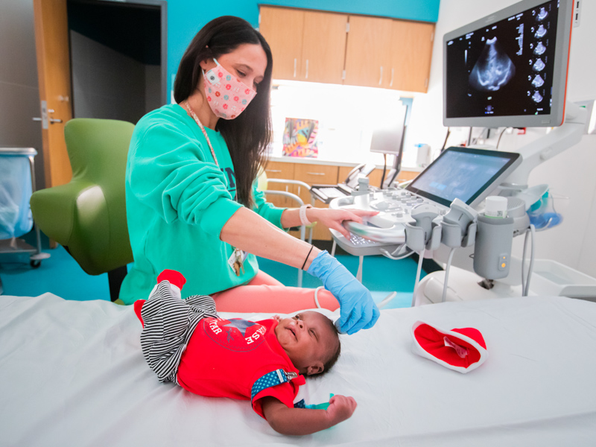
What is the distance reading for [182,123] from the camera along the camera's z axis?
107 centimetres

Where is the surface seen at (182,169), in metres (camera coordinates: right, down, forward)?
(-0.27, -0.13, 0.87)

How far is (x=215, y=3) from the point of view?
11.6 ft

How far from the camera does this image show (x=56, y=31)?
3139 millimetres

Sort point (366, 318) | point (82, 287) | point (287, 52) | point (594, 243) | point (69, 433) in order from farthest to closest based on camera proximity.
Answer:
point (287, 52) > point (82, 287) > point (594, 243) > point (366, 318) > point (69, 433)

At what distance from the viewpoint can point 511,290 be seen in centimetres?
135

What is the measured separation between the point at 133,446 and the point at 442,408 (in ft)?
1.87

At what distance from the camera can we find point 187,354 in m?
0.81

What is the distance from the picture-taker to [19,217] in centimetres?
240

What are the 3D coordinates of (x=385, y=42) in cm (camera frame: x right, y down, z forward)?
(81, -168, 339)

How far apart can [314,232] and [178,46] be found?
7.46ft

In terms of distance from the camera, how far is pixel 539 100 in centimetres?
109

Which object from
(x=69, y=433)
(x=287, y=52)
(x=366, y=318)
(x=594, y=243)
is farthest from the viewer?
(x=287, y=52)

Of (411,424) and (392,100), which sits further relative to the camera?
(392,100)

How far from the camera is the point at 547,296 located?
3.59 feet

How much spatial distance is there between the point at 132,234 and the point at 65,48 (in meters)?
3.22

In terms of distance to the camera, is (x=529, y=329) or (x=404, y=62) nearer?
(x=529, y=329)

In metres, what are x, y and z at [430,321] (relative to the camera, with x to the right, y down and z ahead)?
(0.36, 0.27, 1.00)

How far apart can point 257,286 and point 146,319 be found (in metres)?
0.44

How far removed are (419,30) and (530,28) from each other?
2674 mm

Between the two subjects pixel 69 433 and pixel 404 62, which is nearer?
pixel 69 433

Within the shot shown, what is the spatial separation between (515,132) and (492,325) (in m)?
1.64

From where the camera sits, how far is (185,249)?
109 centimetres
